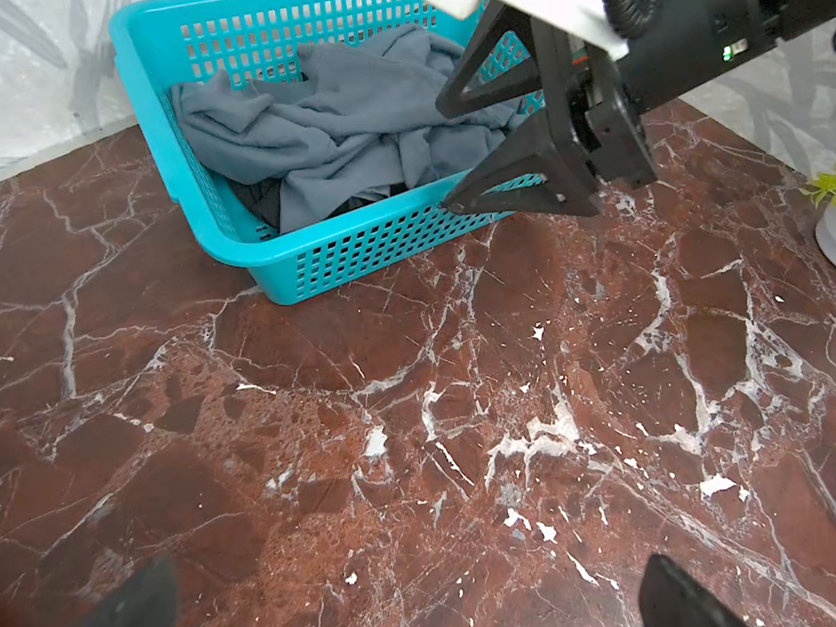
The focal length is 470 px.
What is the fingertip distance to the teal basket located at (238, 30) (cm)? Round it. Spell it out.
forty-four centimetres
